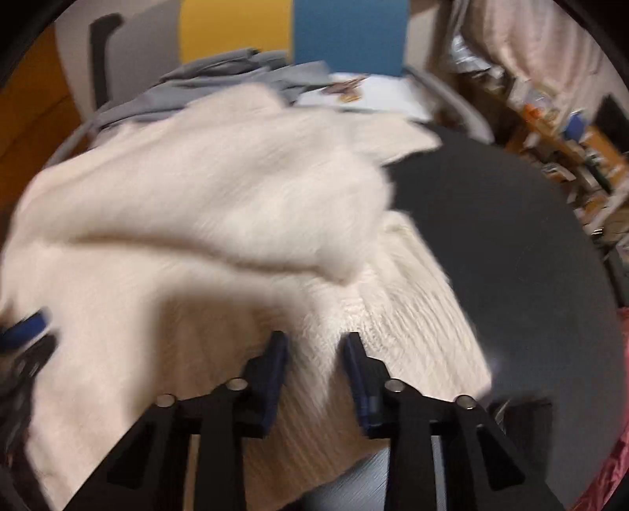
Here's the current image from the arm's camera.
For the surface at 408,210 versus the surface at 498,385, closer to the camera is the surface at 498,385.
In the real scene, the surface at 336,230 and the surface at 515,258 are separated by 7.3 in, point to point.
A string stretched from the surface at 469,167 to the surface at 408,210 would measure 5.7 in.
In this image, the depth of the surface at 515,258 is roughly 6.6 in.
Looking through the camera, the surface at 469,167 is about 9.0 in away.
